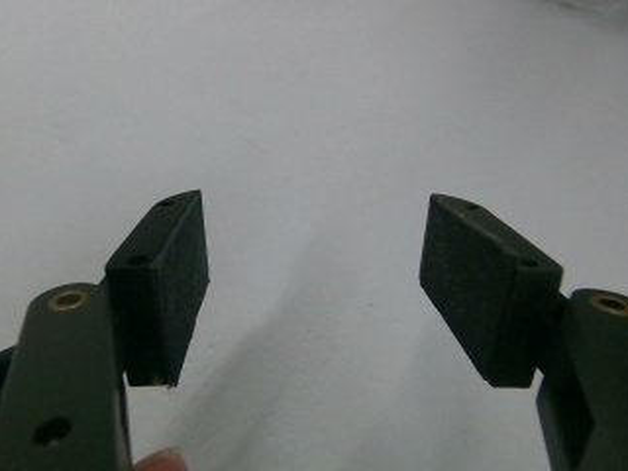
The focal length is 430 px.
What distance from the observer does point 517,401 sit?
13.5 cm

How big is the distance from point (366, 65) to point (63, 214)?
171 mm

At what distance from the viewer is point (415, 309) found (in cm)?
15.0

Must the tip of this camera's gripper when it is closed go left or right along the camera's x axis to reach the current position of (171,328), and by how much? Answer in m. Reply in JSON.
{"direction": "left", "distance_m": 0.025}

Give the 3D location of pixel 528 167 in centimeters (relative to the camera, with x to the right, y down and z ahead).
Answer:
(9.7, -3.1, 20.0)

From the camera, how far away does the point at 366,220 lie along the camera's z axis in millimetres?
170

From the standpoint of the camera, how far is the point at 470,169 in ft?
0.640

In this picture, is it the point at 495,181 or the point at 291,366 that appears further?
the point at 495,181

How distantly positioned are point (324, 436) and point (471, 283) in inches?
2.54

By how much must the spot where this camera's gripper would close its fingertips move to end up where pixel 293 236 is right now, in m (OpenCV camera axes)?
(-0.006, 0.005, 0.054)

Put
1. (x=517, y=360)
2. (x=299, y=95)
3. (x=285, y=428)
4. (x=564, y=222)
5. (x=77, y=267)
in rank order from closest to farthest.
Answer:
(x=517, y=360), (x=285, y=428), (x=77, y=267), (x=564, y=222), (x=299, y=95)

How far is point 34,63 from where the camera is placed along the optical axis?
8.34 inches

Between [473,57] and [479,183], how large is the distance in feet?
0.334

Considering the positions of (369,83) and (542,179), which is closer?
(542,179)

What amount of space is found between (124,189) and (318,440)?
12.0 cm

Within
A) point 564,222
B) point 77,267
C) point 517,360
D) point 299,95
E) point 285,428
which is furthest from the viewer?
point 299,95

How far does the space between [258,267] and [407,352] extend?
0.058 metres

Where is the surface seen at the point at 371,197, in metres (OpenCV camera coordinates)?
(0.024, -0.016, 0.178)

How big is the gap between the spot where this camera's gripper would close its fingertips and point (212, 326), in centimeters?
5.5

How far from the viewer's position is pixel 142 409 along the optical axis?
12.0 centimetres

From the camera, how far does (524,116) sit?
22.3cm

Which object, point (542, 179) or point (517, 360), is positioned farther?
point (542, 179)

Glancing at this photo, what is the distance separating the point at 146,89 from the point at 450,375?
18.6cm

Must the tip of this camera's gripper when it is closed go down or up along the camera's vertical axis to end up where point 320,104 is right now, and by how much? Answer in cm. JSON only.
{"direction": "up", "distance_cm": 6.0}

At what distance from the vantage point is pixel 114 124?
19.0 centimetres

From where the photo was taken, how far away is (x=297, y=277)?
15.1 centimetres

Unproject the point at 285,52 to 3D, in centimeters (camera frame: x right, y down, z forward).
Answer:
(-1.6, -10.3, 23.8)
